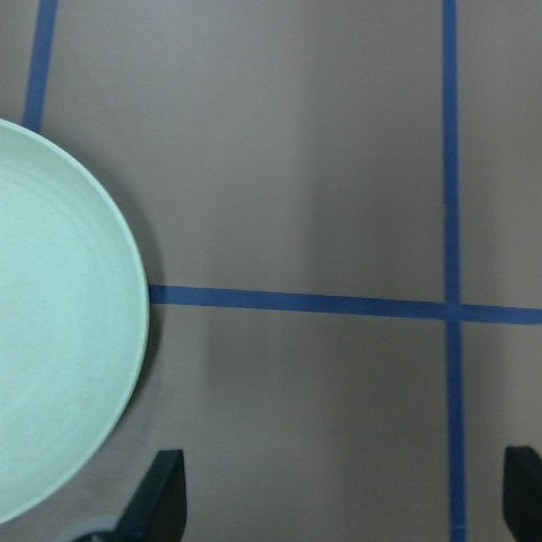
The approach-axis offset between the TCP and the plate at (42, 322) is 10.9 cm.
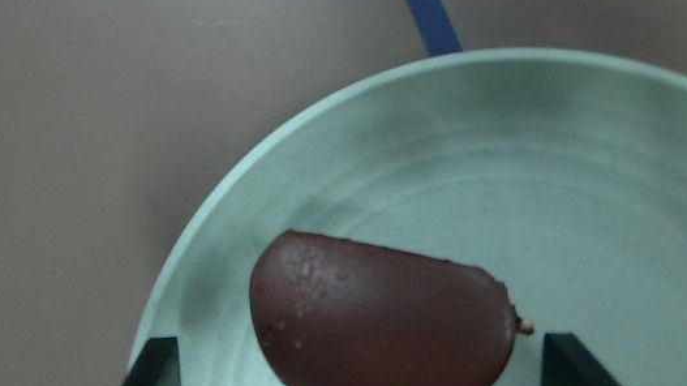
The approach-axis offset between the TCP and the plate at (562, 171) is 1.1 cm.
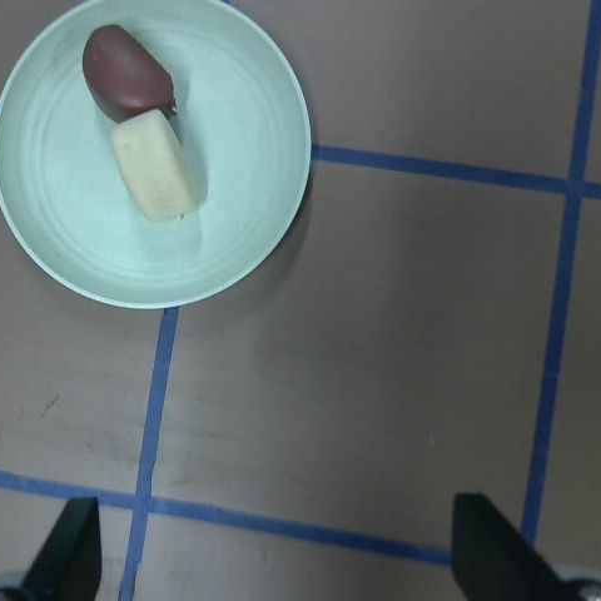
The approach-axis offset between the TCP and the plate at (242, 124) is 23.3 cm.
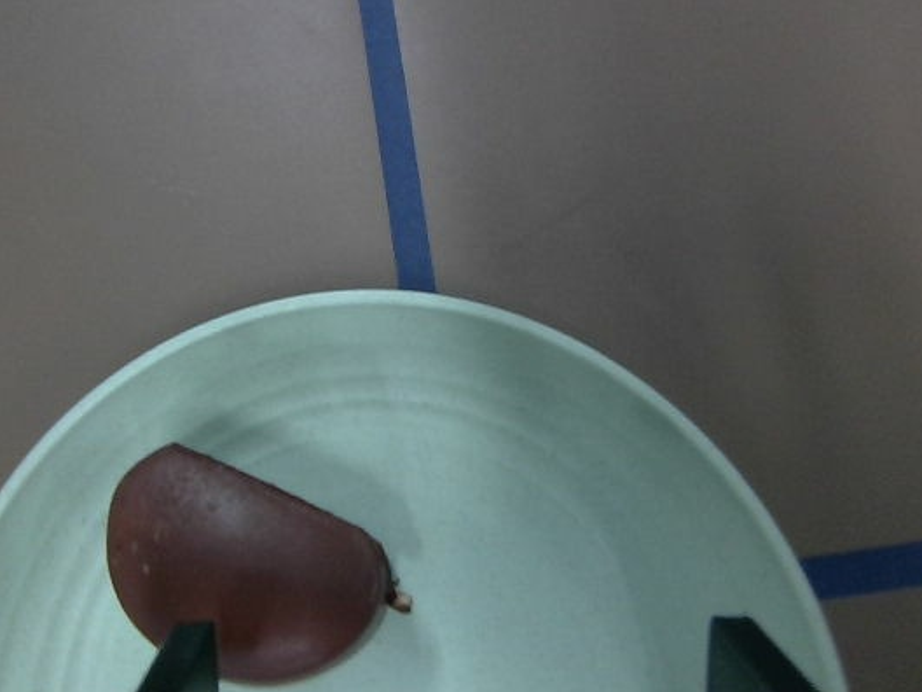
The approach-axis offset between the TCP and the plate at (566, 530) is 3.5 cm.
